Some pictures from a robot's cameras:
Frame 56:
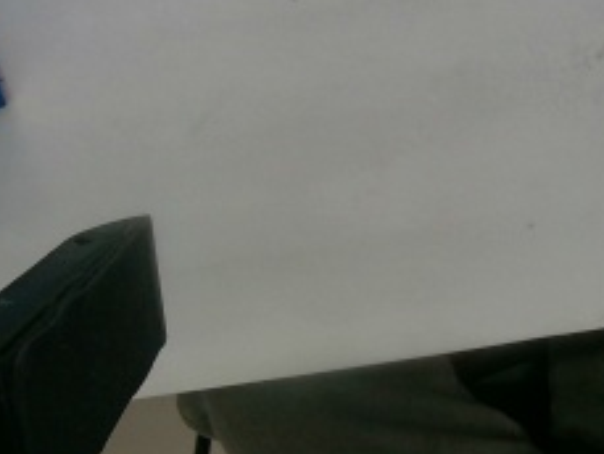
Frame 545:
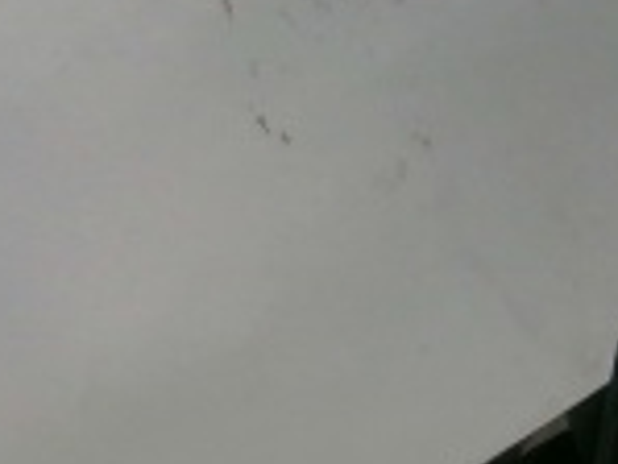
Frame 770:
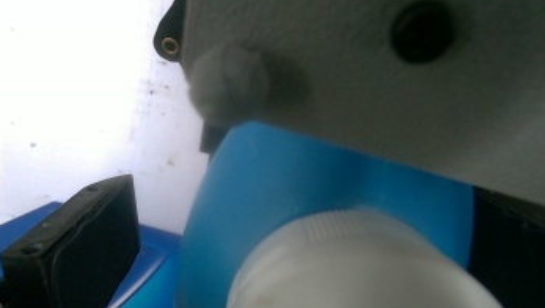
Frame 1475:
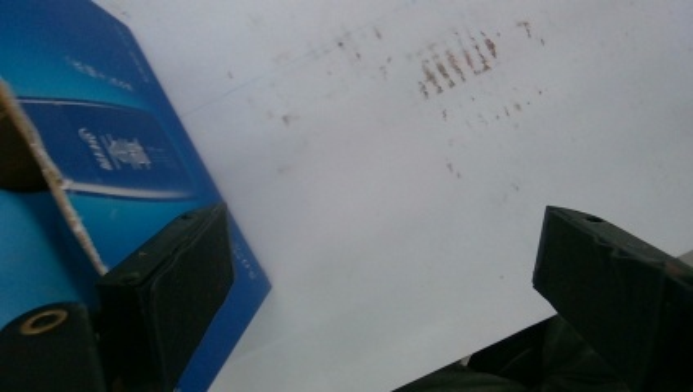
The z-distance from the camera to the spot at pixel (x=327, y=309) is 30.9cm.
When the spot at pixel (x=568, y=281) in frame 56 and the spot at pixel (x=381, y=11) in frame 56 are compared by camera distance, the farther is the spot at pixel (x=568, y=281) in frame 56.
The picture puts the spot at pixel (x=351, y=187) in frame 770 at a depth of 8.3cm.
